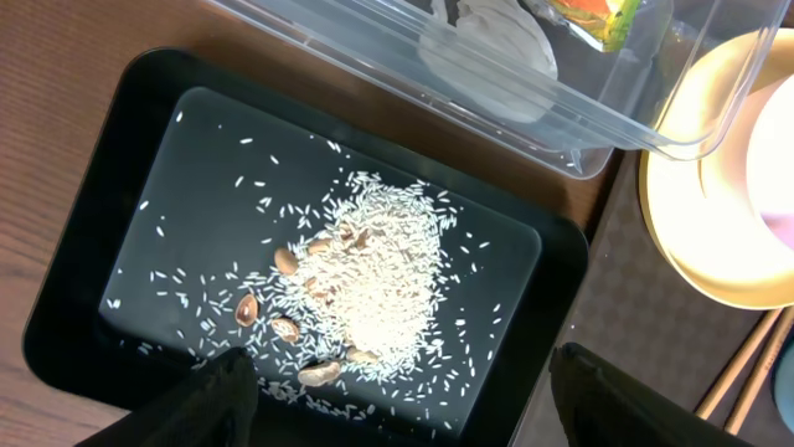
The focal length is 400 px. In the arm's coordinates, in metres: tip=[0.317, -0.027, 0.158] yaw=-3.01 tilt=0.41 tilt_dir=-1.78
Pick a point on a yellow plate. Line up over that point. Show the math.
Yellow plate: at (740, 272)
Going straight down, the gripper lands at: (361, 258)
Offset right in the picture ≈ 0.275 m
Offset up in the picture ≈ -0.013 m
Picture right, in the arm's axes = (cos(yaw), sin(yaw)) = (cos(-3.01), sin(-3.01)) = (-0.991, -0.131)
Picture up, in the arm's axes = (-sin(yaw), cos(yaw)) = (0.131, -0.991)
Move = offset right * picture right + offset up * picture up = 0.275 * (-0.991, -0.131) + (-0.013) * (0.131, -0.991) = (-0.274, -0.023) m
Goal = tip + move = (0.317, -0.027) + (-0.274, -0.023) = (0.043, -0.050) m
Length of the move = sqrt((-0.274)^2 + (-0.023)^2) = 0.275 m
Already lined up (within 0.02 m)? 0.275 >= 0.02, so no
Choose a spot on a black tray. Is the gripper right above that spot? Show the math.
Black tray: at (169, 163)
Going straight down, the gripper lands at: (361, 258)
Offset right in the picture ≈ -0.114 m
Offset up in the picture ≈ 0.059 m
Picture right, in the arm's axes = (cos(yaw), sin(yaw)) = (cos(-3.01), sin(-3.01)) = (-0.991, -0.131)
Picture up, in the arm's axes = (-sin(yaw), cos(yaw)) = (0.131, -0.991)
Move = offset right * picture right + offset up * picture up = -0.114 * (-0.991, -0.131) + 0.059 * (0.131, -0.991) = (0.121, -0.044) m
Goal = tip + move = (0.317, -0.027) + (0.121, -0.044) = (0.438, -0.071) m
Length of the move = sqrt(0.121^2 + (-0.044)^2) = 0.129 m
Lined up (within 0.02 m)? 0.129 >= 0.02, so no
